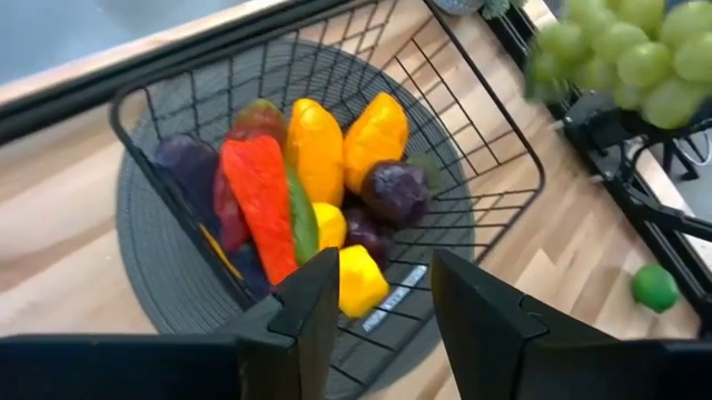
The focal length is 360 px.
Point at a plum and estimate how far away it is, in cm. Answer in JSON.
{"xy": [394, 189], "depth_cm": 30.2}
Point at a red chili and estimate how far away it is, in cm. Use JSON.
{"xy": [250, 157], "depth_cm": 20.8}
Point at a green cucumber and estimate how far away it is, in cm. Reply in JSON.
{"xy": [305, 228], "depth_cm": 23.5}
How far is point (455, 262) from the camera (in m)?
0.093
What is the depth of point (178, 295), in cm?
29.2
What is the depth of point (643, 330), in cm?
53.1
